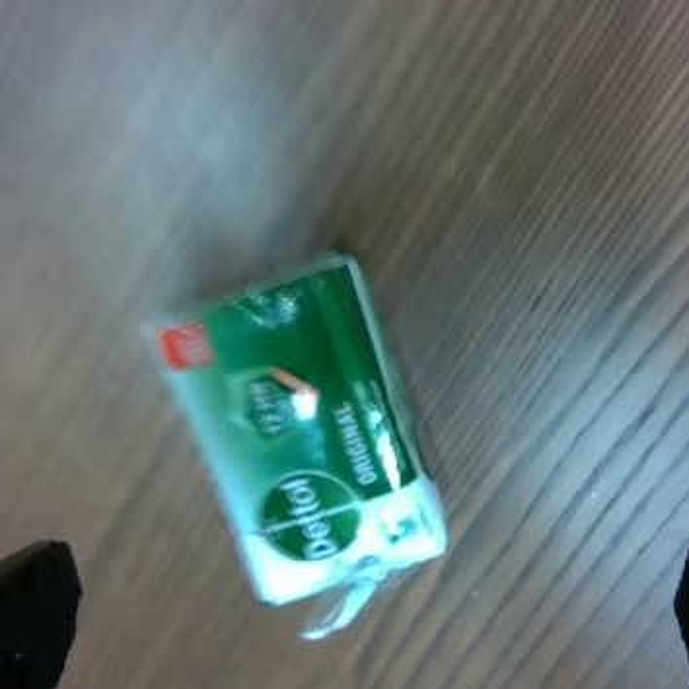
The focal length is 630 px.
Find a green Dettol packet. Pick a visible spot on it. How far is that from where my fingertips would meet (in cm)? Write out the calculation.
Where the fingertips would meet: at (366, 579), depth: about 9.5 cm
Green Dettol packet: at (277, 357), depth: about 16.4 cm
Forward = object depth - fingertip depth = 16.4 - 9.5 = 6.9 cm
Right of the fingertips: about -2.3 cm
Down from the fingertips: about -3.2 cm
Total distance = sqrt(forward^2 + right^2 + down^2) = sqrt(6.9^2 + (-2.3)^2 + (-3.2)^2) = 7.9 cm
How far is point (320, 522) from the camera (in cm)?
17.6
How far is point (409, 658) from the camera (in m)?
0.224
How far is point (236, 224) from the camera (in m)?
0.180
